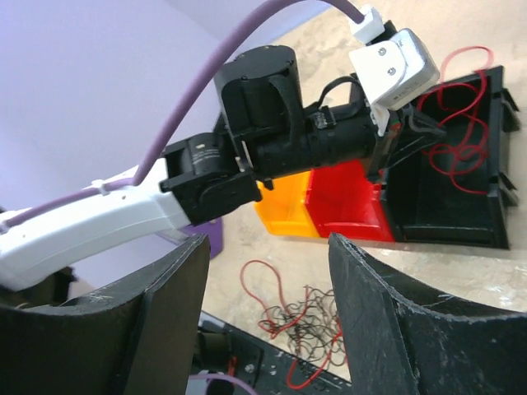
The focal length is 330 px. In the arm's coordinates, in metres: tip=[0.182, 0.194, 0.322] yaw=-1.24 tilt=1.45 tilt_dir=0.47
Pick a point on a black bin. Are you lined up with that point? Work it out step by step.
Black bin: pixel (426, 210)
Going straight down, the gripper lands at: (493, 317)
Offset right in the image ≈ -0.034 m
Offset up in the image ≈ 0.134 m
Image right, in the arm's axes = (cos(yaw), sin(yaw)) = (cos(-1.24), sin(-1.24)) = (0.325, -0.946)
Image up, in the arm's axes = (-sin(yaw), cos(yaw)) = (0.946, 0.325)
Move = offset right × image right + offset up × image up = -0.034 × (0.325, -0.946) + 0.134 × (0.946, 0.325) = (0.116, 0.076) m
Goal = tip + move = (0.182, 0.194) + (0.116, 0.076) = (0.298, 0.270) m
Length of the move = √(0.116² + 0.076²) = 0.139 m
Lined up (within 0.02 m)? 0.139 ≥ 0.02, so no
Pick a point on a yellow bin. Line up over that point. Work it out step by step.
Yellow bin: pixel (282, 211)
Going straight down, the gripper lands at: (493, 317)
Offset right in the image ≈ -0.275 m
Offset up in the image ≈ 0.217 m
Image right, in the arm's axes = (cos(yaw), sin(yaw)) = (cos(-1.24), sin(-1.24)) = (0.325, -0.946)
Image up, in the arm's axes = (-sin(yaw), cos(yaw)) = (0.946, 0.325)
Move = offset right × image right + offset up × image up = -0.275 × (0.325, -0.946) + 0.217 × (0.946, 0.325) = (0.116, 0.331) m
Goal = tip + move = (0.182, 0.194) + (0.116, 0.331) = (0.298, 0.525) m
Length of the move = √(0.116² + 0.331²) = 0.351 m
Lined up before moving (within 0.02 m)? 0.351 ≥ 0.02, so no
